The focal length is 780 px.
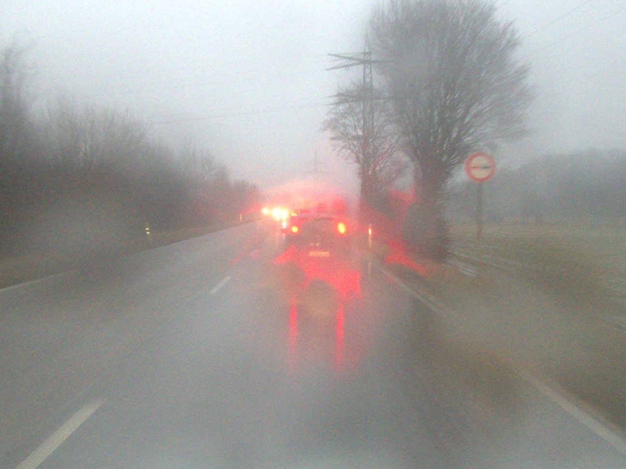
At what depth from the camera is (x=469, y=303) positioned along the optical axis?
43.6ft

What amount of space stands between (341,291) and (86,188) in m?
28.9

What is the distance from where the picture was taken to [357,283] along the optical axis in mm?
18157

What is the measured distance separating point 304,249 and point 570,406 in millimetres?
11898

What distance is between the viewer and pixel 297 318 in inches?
722

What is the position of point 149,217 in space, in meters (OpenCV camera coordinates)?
(-6.81, -0.69, 32.91)

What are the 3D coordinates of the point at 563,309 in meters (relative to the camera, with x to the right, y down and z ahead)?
(3.67, 1.05, 11.50)

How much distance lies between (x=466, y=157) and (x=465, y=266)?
207 centimetres

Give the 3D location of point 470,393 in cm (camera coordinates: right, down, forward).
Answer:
(312, 300, 1562)

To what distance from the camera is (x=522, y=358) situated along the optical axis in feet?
28.5

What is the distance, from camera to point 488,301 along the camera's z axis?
44.4 ft

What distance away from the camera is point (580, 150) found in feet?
49.0

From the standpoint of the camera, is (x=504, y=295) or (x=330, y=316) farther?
(x=330, y=316)

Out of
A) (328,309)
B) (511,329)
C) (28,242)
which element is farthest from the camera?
(28,242)

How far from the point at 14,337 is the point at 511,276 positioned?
30.6 ft

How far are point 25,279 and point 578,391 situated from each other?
43.7ft

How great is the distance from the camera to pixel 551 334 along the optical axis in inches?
389

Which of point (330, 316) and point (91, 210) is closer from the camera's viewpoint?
point (330, 316)

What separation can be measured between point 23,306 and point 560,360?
8155 mm

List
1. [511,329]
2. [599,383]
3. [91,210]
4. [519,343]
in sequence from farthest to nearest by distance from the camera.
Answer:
[91,210] → [511,329] → [519,343] → [599,383]

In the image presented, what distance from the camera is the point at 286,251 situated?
18.3 metres

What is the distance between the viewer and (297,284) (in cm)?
1822

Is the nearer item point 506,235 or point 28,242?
point 506,235
